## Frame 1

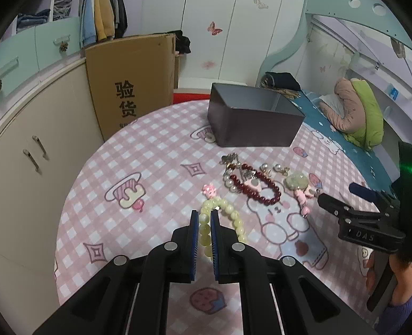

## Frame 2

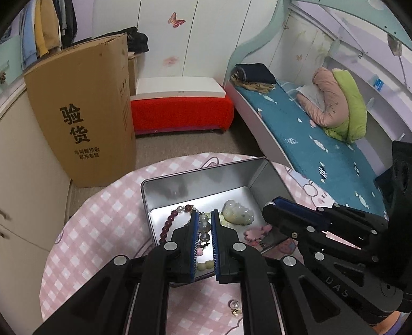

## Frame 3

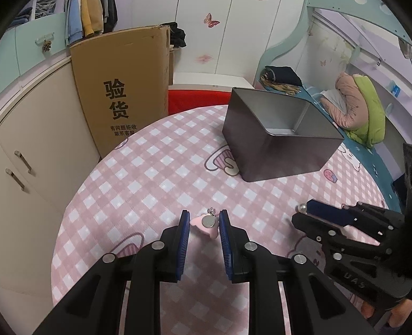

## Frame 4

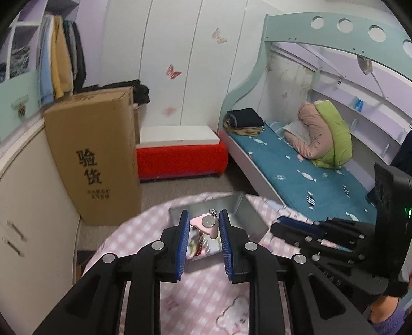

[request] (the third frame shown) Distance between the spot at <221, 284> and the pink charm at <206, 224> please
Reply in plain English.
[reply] distance from the spot at <221, 284> to the pink charm at <206, 224> is roughly 5.5 cm
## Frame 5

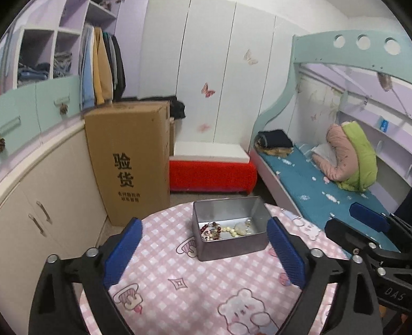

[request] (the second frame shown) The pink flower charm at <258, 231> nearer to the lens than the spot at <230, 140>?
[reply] yes
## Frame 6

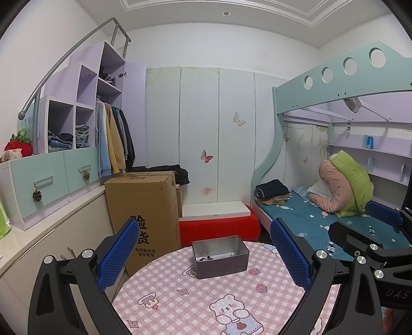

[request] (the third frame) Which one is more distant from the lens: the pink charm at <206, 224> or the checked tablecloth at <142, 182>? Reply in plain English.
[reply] Looking at the pink charm at <206, 224> and the checked tablecloth at <142, 182>, the one further back is the checked tablecloth.
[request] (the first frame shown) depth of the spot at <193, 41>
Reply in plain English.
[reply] Along the camera's viewing axis, the spot at <193, 41> is 111.6 cm out.
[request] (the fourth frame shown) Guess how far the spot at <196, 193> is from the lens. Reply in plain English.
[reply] Seen from the camera, the spot at <196, 193> lies at a depth of 137.4 cm.
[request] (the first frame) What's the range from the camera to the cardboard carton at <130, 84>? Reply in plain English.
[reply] The depth of the cardboard carton at <130, 84> is 69.6 cm.
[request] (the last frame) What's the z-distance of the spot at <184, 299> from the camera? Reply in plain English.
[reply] The spot at <184, 299> appears at a camera distance of 29.4 cm.
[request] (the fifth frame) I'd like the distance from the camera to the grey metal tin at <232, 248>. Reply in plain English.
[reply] The image puts the grey metal tin at <232, 248> at a depth of 25.6 cm.
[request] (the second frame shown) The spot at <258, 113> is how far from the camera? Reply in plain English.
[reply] Seen from the camera, the spot at <258, 113> lies at a depth of 100.0 cm.
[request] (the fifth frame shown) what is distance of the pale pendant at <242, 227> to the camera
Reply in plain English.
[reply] Relative to the camera, the pale pendant at <242, 227> sits at a depth of 33.6 cm.
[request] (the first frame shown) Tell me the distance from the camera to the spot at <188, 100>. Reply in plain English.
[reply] The camera sees the spot at <188, 100> at a depth of 119.2 cm.
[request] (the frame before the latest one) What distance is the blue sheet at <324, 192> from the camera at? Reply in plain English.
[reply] The z-distance from the camera to the blue sheet at <324, 192> is 99.1 cm.
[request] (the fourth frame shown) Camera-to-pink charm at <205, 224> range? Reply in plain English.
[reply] The pink charm at <205, 224> has a depth from the camera of 12.5 cm.
